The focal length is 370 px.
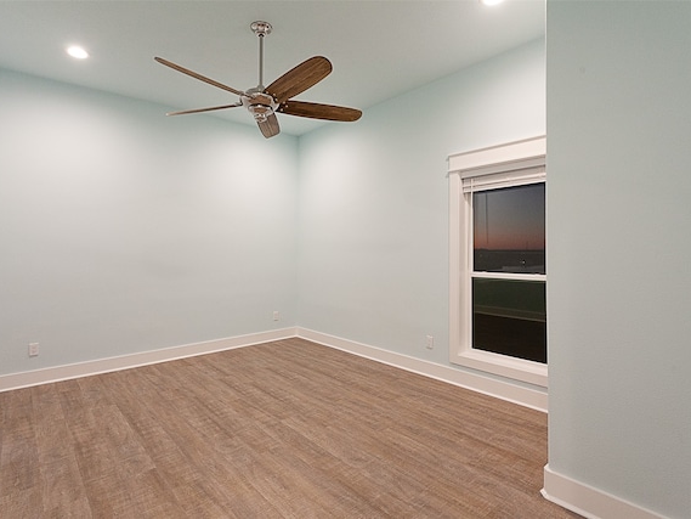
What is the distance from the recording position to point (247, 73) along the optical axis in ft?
11.1

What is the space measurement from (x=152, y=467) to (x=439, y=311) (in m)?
2.63

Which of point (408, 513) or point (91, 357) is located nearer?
point (408, 513)

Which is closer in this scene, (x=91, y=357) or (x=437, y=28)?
(x=437, y=28)

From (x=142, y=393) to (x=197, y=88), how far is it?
2.95 meters

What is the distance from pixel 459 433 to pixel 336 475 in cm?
96

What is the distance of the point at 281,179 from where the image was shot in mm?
5220

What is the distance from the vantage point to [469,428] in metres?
2.62

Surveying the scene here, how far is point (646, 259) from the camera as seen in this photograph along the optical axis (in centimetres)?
163

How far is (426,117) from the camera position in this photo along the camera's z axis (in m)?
3.74

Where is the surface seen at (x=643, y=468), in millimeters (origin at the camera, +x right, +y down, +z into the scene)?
(1281, 902, 1642)

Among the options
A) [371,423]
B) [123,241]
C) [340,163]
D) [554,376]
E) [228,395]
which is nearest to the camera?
[554,376]

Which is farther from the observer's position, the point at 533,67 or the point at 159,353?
the point at 159,353

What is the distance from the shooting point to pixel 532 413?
287cm

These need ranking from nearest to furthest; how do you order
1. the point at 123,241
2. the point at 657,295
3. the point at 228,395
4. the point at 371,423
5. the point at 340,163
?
1. the point at 657,295
2. the point at 371,423
3. the point at 228,395
4. the point at 123,241
5. the point at 340,163

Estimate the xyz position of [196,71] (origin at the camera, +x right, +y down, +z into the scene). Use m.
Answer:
(-1.37, -1.72, 3.33)

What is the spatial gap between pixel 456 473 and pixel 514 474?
0.32 m

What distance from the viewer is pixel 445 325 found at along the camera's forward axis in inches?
141

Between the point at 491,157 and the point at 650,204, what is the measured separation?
1721mm

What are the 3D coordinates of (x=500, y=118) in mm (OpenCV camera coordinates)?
(1311, -1193, 3178)

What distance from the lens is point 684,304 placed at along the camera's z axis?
5.05 feet

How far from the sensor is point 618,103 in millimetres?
1707

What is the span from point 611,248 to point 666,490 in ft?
3.37
